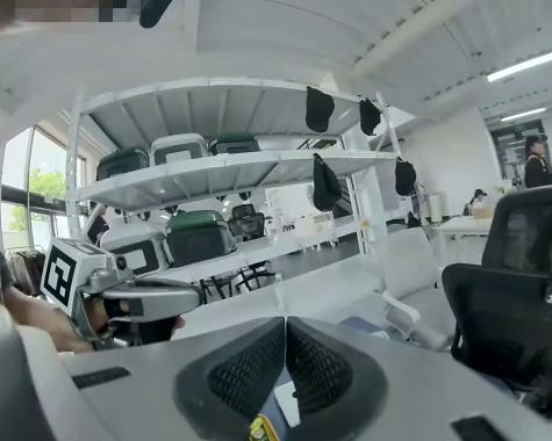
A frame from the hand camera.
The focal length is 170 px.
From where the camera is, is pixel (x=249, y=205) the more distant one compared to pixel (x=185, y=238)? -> Yes.
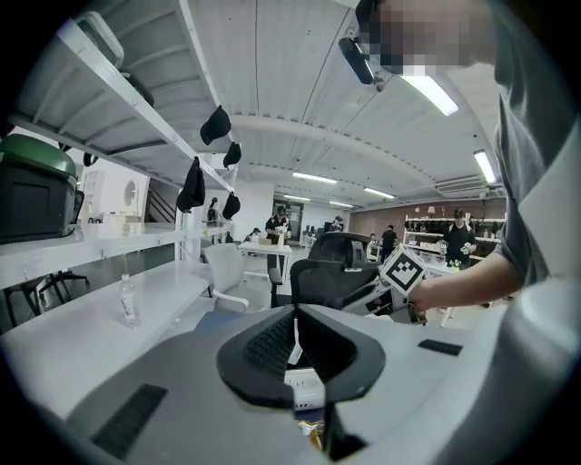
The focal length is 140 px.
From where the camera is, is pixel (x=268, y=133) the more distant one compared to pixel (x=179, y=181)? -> Yes.
